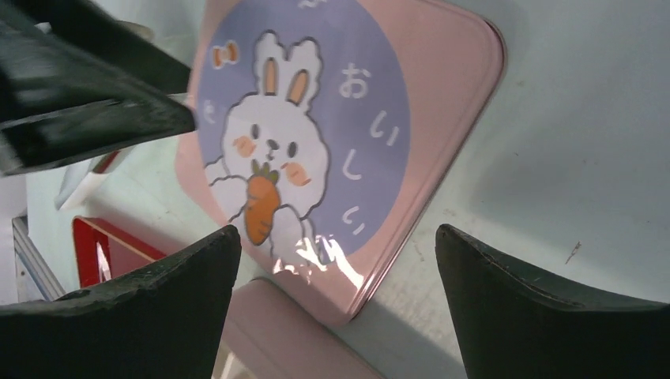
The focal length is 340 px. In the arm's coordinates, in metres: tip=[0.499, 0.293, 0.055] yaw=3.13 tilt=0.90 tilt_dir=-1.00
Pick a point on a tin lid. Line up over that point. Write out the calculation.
Tin lid: pixel (343, 86)
Spot straight below the gripper: (382, 212)
Error right in the picture ≈ -0.023 m
Error up in the picture ≈ 0.067 m
Picture right, in the arm's axes = (cos(yaw), sin(yaw)) = (cos(3.13), sin(3.13)) = (-1.000, 0.012)
Picture up, in the arm's axes = (-sin(yaw), cos(yaw)) = (-0.012, -1.000)
Move = error right × picture right + error up × picture up = -0.023 × (-1.000, 0.012) + 0.067 × (-0.012, -1.000) = (0.022, -0.067) m
Goal = tip + move = (0.499, 0.293) + (0.022, -0.067) = (0.521, 0.226) m
Distance to move = √(0.022² + (-0.067)²) = 0.071 m
Already lined up (within 0.02 m)? 0.071 ≥ 0.02, so no
